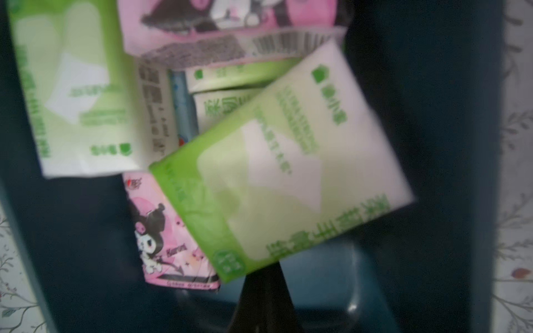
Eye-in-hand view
Q1. Tell me the width of the green-and-white pack near column 293, row 172 in the real world.
A1. It measures about 4.5 cm.

Q2. What's the end-to-end length of the green-and-white pack near column 293, row 172?
A2. Estimated 6.6 cm.

Q3. Can you tell me whether the green-and-white pack near column 293, row 172 or the pink pack near column 176, row 266 is closer to the camera?
A3. The green-and-white pack sits closer.

